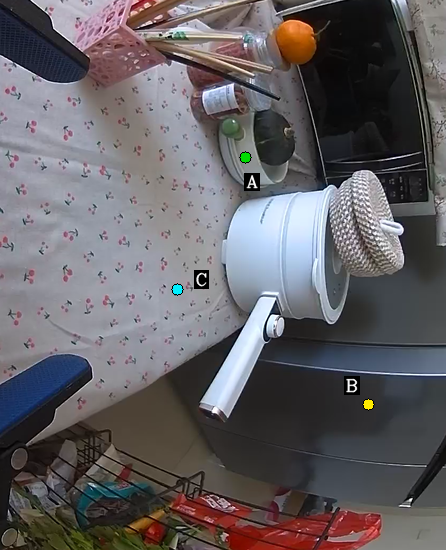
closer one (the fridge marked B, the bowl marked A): the bowl
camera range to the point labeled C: 47.2 cm
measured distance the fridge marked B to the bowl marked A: 53.6 cm
